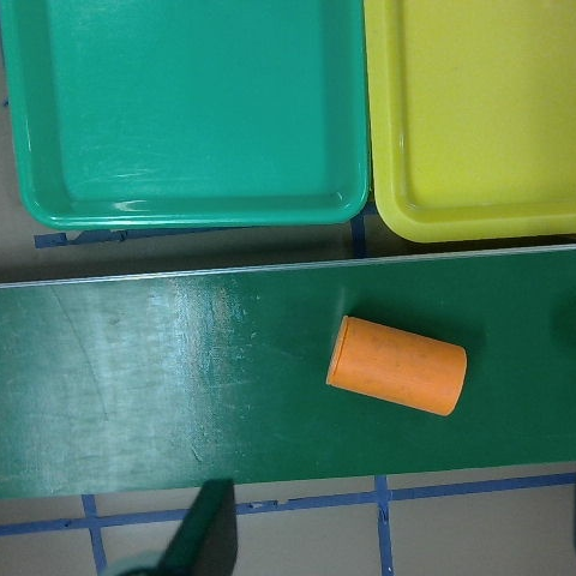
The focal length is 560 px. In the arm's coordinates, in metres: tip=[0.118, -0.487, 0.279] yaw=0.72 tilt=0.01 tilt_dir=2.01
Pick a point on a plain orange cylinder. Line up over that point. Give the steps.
Plain orange cylinder: pixel (390, 365)
Spot straight below the gripper: (379, 349)
Error right in the picture ≈ 0.006 m
Error up in the picture ≈ -0.010 m
Picture right, in the arm's axes = (cos(yaw), sin(yaw)) = (cos(0.72), sin(0.72)) = (0.752, 0.659)
Picture up, in the arm's axes = (-sin(yaw), cos(yaw)) = (-0.659, 0.752)
Move = error right × picture right + error up × picture up = 0.006 × (0.752, 0.659) + (-0.010) × (-0.659, 0.752) = (0.011, -0.004) m
Target = tip + move = (0.118, -0.487) + (0.011, -0.004) = (0.129, -0.491) m
Distance to move = √(0.011² + (-0.004)²) = 0.012 m
Lined up before the move (within 0.02 m)? 0.012 < 0.02, so yes
